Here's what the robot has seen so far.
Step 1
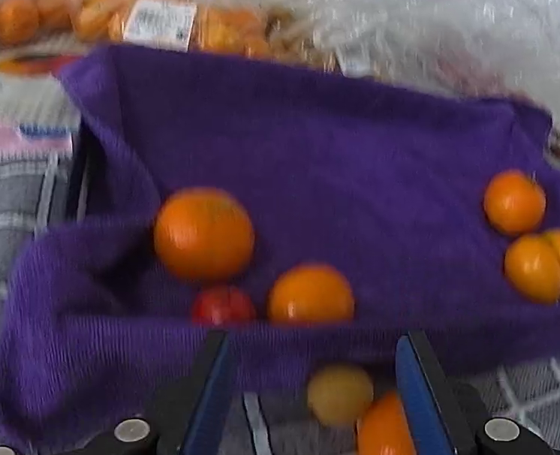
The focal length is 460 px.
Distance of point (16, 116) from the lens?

Looking through the camera, point (16, 116) is about 24.2 cm away.

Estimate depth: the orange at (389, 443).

Looking through the camera, the orange at (389, 443) is about 14.1 cm away.

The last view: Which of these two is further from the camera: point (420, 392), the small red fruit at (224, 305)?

When point (420, 392) and the small red fruit at (224, 305) are compared by camera distance, the farther is the small red fruit at (224, 305).

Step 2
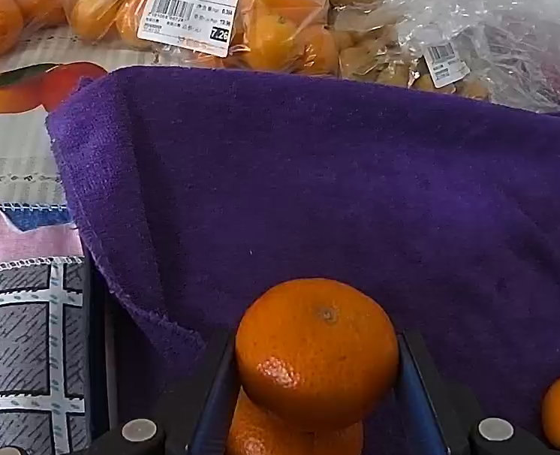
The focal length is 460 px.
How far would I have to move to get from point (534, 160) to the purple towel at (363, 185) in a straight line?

Point (534, 160) and the purple towel at (363, 185) sit about 12.7 cm from each other.

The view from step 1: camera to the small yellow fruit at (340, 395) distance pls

The small yellow fruit at (340, 395) has a depth from the camera of 15.4 cm.

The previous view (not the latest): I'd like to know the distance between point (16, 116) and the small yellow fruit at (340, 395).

Measured point to point, point (16, 116) and the small yellow fruit at (340, 395) are 23.8 cm apart.

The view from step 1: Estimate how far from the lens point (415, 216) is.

The picture puts point (415, 216) at a depth of 26.6 cm.

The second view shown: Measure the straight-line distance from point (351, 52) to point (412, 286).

The vector from point (351, 52) to point (412, 286) has a length of 14.7 cm.

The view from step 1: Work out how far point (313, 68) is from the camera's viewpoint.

Relative to the camera, point (313, 68) sits at a depth of 30.2 cm.

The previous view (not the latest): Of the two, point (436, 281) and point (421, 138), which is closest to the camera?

Of point (436, 281) and point (421, 138), nearest the camera position is point (436, 281).

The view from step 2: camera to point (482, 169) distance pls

Point (482, 169) appears at a camera distance of 24.3 cm.

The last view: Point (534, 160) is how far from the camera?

Point (534, 160) is at a depth of 25.4 cm.

